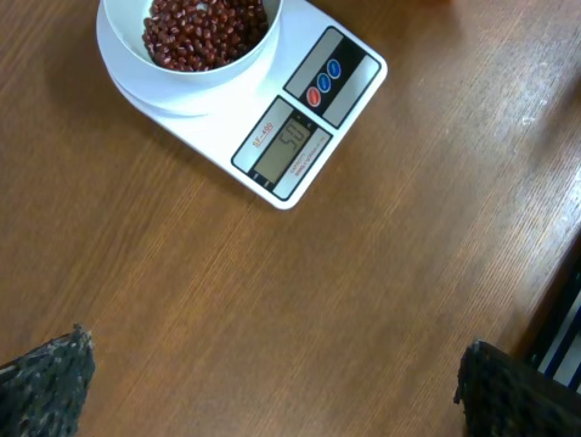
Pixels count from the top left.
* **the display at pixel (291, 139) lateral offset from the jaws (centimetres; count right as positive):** +0.7
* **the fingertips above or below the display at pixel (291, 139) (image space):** below
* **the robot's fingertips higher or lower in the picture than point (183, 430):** higher
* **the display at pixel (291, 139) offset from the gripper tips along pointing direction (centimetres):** 24.4
